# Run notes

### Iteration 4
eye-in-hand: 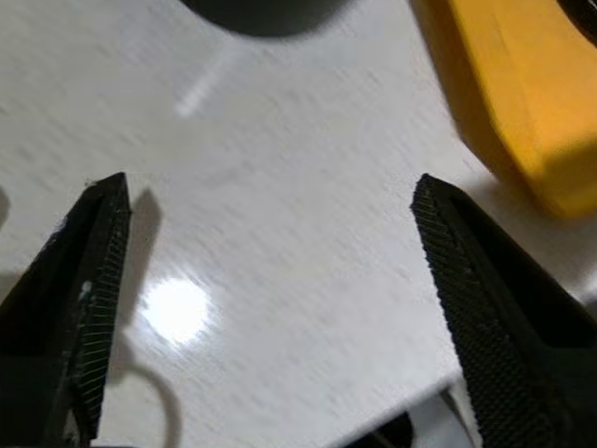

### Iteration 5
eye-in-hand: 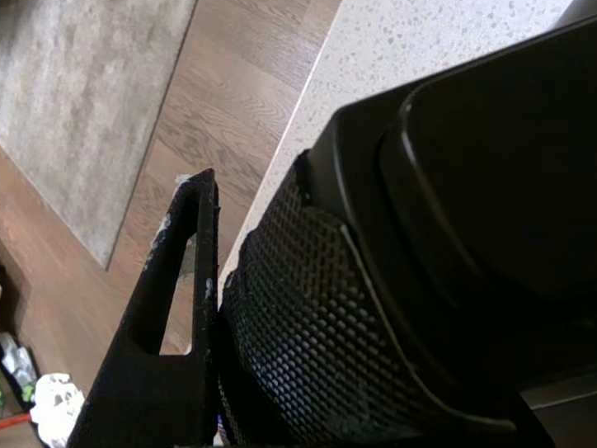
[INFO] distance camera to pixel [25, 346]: 252.6 centimetres
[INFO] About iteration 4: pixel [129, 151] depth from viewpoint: 24.8 centimetres
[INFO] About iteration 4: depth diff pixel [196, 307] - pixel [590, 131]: -13.0 centimetres
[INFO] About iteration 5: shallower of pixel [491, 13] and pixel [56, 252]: pixel [491, 13]
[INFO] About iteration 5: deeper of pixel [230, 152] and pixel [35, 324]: pixel [35, 324]
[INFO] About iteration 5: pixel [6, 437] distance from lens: 223.4 centimetres
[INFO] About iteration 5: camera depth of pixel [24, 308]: 251.4 centimetres
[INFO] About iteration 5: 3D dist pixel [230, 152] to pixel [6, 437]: 173.2 centimetres
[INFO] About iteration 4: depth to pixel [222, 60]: 27.3 centimetres
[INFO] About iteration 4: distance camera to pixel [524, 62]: 36.1 centimetres
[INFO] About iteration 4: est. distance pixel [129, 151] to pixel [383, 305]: 15.9 centimetres
